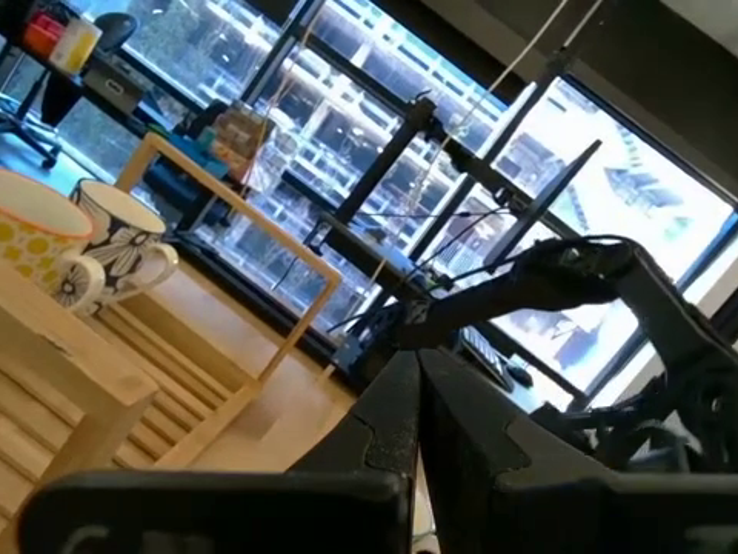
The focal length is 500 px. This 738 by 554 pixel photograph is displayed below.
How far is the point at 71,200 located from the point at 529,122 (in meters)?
3.219

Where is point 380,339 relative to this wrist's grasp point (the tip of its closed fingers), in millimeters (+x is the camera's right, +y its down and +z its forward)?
(8, 75, 651)

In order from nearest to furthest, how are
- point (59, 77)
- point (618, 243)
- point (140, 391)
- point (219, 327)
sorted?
point (140, 391) < point (618, 243) < point (219, 327) < point (59, 77)

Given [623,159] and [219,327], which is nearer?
[219,327]

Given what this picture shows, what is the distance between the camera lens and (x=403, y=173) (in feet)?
10.641

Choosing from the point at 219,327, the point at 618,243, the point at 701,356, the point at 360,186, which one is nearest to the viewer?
the point at 701,356

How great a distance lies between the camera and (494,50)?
3004 millimetres

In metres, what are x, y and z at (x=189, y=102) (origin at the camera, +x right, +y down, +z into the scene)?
(-1.151, -1.120, 3.191)

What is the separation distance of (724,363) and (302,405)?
17.04 inches

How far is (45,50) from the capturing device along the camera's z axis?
1.815m

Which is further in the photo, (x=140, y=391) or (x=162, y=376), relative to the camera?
(x=162, y=376)

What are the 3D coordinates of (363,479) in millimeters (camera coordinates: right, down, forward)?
(0, 14, 35)

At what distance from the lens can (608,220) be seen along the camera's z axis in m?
3.199

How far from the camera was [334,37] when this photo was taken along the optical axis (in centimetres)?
315.7

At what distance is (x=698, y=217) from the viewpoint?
312.3 cm

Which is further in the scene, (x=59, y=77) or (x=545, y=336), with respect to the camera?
(x=545, y=336)

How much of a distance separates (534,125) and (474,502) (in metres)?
3.448

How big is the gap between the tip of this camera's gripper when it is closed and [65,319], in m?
0.109

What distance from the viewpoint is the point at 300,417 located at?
58.1 cm

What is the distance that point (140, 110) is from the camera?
6.331 feet

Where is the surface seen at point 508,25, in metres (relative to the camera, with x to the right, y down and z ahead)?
(0.835, -1.508, 2.986)

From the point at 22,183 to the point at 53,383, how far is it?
11.40 inches

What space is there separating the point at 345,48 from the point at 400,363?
3.398 metres

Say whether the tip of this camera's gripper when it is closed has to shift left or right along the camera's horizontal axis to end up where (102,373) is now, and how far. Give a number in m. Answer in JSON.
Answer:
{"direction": "left", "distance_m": 0.085}

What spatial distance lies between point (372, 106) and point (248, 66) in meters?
0.829

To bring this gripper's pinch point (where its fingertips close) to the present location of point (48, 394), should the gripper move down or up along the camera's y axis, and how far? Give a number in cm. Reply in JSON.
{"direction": "down", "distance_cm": 6.2}

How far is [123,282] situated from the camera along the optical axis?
1.514 feet
